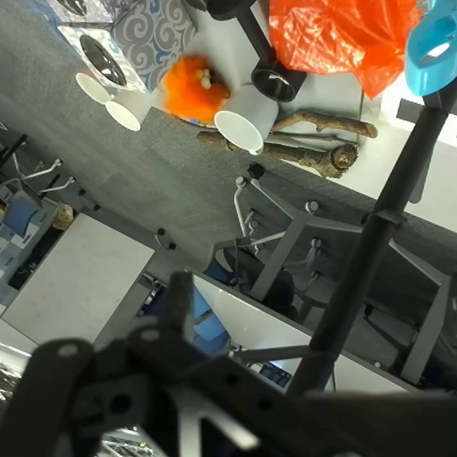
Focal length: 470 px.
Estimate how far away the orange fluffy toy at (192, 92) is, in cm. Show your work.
Real span ≈ 9.4 cm
Endpoints: (177, 115), (209, 68)
Span in pixels = sqrt((209 - 177)^2 + (115 - 68)^2) = 57 px
Distance = focal length * real span / span in pixels = 470 * 9.4 / 57 = 77.5 cm
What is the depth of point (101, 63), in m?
0.683
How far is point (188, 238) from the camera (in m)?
5.104
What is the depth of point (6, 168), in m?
5.709
